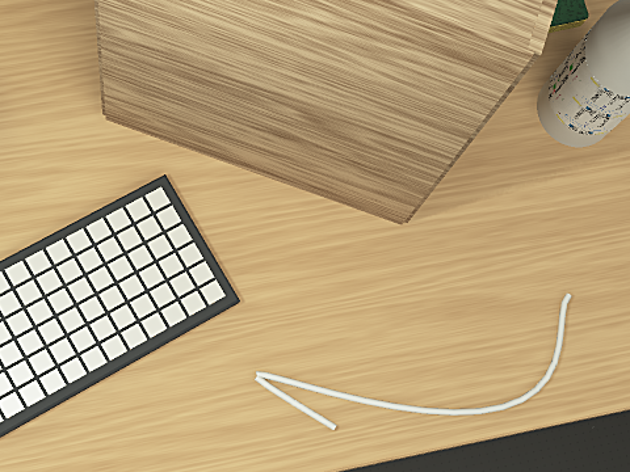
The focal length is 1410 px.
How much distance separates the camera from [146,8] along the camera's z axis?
38.70 inches

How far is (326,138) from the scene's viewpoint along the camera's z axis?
1.12 metres

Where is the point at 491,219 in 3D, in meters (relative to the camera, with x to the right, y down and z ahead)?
(0.162, -0.015, 1.290)

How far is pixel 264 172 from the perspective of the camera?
49.66 inches

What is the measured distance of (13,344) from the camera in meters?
1.20

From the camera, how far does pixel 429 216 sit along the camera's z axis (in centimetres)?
128.3

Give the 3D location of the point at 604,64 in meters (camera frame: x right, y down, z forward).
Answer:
(0.237, -0.140, 1.144)

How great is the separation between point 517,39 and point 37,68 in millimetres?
560

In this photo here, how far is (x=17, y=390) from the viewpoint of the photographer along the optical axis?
1.19 metres

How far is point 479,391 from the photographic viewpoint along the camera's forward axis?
1.25 meters

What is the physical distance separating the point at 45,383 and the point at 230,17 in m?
0.40

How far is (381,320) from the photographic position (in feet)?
4.12
